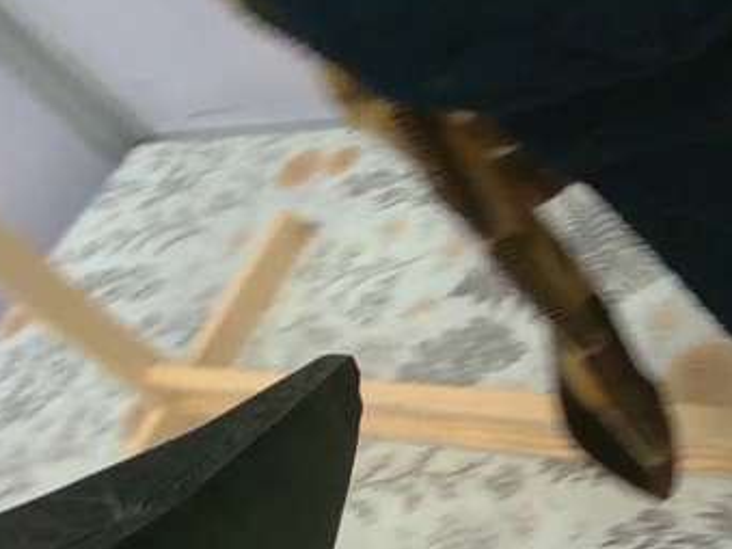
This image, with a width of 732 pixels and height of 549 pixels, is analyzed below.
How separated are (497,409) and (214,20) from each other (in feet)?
1.447

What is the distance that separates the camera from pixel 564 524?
1.277 feet

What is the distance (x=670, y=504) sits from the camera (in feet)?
1.198

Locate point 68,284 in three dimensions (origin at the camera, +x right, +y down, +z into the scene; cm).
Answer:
(-14.6, 0.5, 52.3)

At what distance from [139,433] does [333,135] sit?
260 mm

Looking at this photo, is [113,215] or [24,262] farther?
[113,215]

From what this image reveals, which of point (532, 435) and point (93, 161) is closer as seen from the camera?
point (532, 435)

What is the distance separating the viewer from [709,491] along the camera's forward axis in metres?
0.358

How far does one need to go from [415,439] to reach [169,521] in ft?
1.250

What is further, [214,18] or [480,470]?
[214,18]

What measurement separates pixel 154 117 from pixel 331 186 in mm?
278

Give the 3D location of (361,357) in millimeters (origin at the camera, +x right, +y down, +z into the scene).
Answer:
(0, 46, 533)

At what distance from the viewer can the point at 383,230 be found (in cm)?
59.8

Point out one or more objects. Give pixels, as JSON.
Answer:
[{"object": "argyle sock", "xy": [534, 256]}]

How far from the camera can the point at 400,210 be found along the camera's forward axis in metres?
0.600

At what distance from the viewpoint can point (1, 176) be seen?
2.823 ft

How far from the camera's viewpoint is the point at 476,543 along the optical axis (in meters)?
0.411

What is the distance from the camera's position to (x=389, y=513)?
45.1 cm
